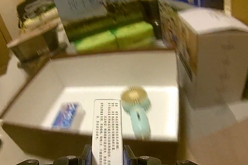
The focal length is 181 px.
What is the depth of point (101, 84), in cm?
50.2
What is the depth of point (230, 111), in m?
0.341
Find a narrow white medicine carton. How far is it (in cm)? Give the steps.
Position in the image: (106, 132)
Edges: (92, 149), (122, 149)
Size in pixels = 122 - 92 = 30 px
True size ≈ 2.2 cm
Depth = focal length * true size / size in pixels = 181 * 2.2 / 30 = 13.3 cm
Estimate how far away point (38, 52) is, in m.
0.594
